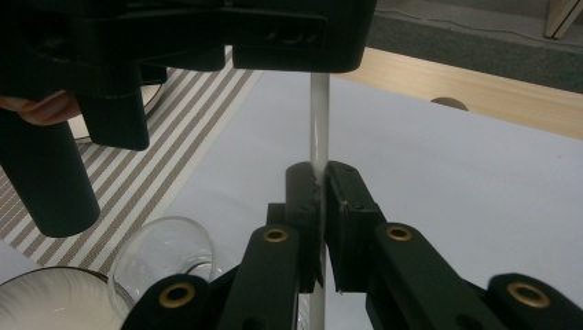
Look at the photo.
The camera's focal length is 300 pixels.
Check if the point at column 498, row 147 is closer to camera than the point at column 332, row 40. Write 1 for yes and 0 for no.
0
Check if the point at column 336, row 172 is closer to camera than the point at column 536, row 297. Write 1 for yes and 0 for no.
0
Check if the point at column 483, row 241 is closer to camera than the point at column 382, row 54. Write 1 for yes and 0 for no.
1
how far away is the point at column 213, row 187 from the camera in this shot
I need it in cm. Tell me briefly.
Roughly 32.4 centimeters from the viewpoint.
